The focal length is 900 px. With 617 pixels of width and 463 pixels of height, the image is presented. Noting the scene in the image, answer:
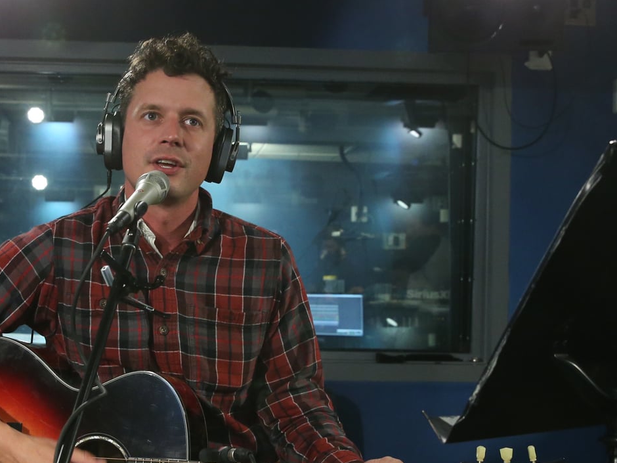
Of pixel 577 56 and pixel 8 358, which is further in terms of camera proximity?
pixel 577 56

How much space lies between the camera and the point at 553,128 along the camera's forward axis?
3.74m

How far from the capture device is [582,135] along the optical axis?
3.77m

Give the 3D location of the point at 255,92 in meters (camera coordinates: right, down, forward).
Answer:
(-0.22, -0.57, 3.74)

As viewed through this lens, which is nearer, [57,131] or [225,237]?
[225,237]

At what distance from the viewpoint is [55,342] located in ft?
6.89

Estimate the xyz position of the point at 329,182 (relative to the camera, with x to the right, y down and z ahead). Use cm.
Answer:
(8, -20, 382)

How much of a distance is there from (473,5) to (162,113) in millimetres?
1658

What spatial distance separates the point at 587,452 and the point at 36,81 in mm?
2622

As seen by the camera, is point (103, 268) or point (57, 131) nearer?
point (103, 268)

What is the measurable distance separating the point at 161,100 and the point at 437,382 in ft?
6.21

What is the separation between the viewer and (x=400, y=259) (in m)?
3.79

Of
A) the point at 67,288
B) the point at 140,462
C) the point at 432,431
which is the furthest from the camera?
the point at 432,431

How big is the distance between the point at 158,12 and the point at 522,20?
1.36m

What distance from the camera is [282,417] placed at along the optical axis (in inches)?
82.9

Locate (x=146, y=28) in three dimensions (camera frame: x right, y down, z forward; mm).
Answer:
(-637, -792, 3525)

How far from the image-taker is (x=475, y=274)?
3708 mm

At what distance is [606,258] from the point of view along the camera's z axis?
137cm

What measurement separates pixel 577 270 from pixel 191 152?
39.7 inches

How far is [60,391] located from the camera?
6.20 feet

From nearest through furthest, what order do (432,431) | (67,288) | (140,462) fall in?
(140,462) < (67,288) < (432,431)

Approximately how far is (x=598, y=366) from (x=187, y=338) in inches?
37.6

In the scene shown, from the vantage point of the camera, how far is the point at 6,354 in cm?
198
